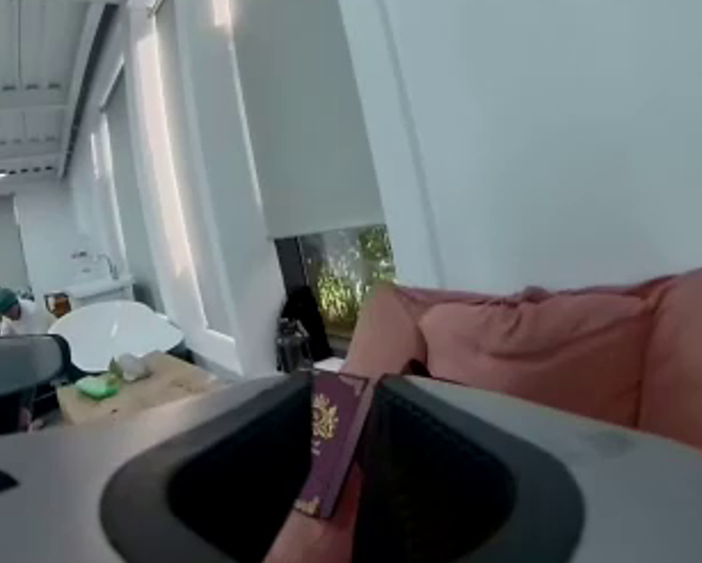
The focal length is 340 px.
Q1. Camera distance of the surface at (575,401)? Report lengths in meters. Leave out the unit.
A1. 0.447

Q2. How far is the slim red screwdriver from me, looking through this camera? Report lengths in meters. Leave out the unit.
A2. not found

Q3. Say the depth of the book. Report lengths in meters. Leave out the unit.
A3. 0.533

